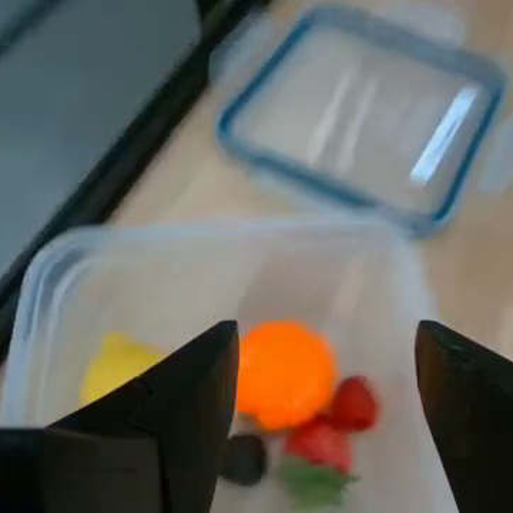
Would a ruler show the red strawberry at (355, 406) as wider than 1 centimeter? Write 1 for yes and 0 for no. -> 1
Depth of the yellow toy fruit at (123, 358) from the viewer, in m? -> Approximately 0.208 meters.
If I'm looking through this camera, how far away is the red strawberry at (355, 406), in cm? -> Approximately 21.6 centimeters.
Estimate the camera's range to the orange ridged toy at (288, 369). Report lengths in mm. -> Approximately 208 millimeters.
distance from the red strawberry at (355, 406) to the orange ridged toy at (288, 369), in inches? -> Approximately 1.5 inches.
